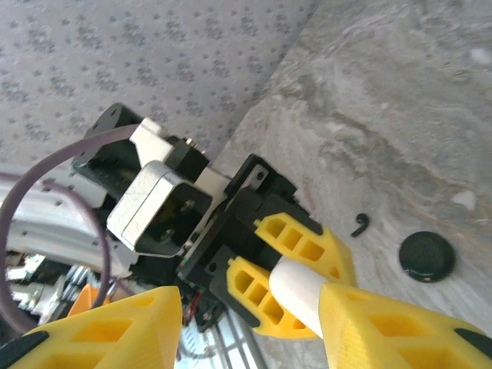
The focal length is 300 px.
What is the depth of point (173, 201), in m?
0.147
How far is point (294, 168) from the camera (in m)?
0.508
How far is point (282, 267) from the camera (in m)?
0.144
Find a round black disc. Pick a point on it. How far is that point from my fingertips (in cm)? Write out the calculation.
Where the fingertips would meet: at (250, 298), depth ≈ 9.4 cm
Round black disc: at (427, 257), depth ≈ 27.9 cm
Ahead = object depth - fingertip depth = 27.9 - 9.4 = 18.5 cm
Right of the fingertips ≈ 16.8 cm
Down from the fingertips ≈ 3.4 cm
Straight-line distance = sqrt(ahead^2 + right^2 + down^2) = sqrt(18.5^2 + 16.8^2 + 3.4^2) = 25.2 cm
